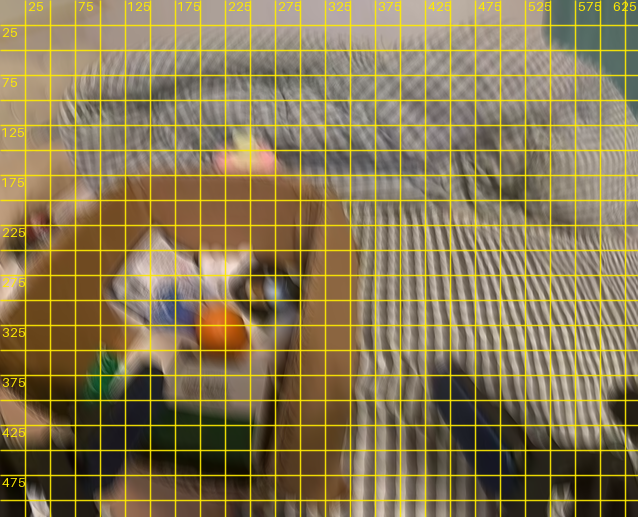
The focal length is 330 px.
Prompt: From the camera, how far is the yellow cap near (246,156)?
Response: 38.9 cm

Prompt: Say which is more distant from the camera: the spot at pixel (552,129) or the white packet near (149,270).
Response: the spot at pixel (552,129)

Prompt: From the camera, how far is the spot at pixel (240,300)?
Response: 32.9 cm

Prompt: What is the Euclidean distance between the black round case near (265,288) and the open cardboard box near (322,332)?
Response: 13.6 cm

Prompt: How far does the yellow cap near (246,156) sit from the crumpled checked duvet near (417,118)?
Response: 25.6 cm

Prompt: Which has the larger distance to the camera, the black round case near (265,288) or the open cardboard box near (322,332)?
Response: the black round case

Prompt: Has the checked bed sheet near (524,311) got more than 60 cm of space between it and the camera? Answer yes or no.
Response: no

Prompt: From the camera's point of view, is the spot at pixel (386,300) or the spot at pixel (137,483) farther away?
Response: the spot at pixel (386,300)

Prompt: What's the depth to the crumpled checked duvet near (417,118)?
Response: 43.9 cm

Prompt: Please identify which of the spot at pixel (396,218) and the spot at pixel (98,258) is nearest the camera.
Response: the spot at pixel (98,258)

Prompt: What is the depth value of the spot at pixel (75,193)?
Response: 61.5 cm

